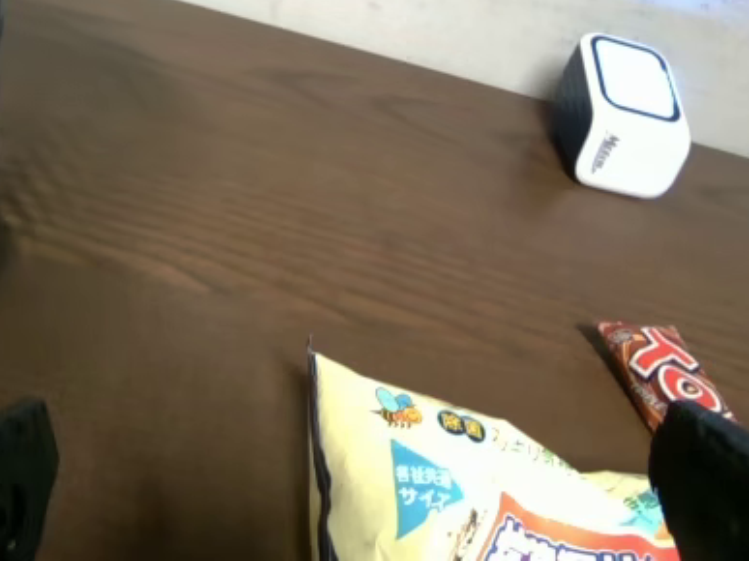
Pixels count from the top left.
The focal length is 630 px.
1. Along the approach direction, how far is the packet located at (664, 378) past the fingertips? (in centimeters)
18.1
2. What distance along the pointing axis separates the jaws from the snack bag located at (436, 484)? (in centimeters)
7.1
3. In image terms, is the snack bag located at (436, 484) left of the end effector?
No
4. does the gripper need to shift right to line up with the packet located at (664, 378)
Yes
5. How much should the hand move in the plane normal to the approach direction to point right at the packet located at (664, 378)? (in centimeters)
right by 16.3, down by 14.5
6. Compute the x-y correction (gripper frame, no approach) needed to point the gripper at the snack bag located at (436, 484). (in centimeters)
right by 2.9, down by 9.4
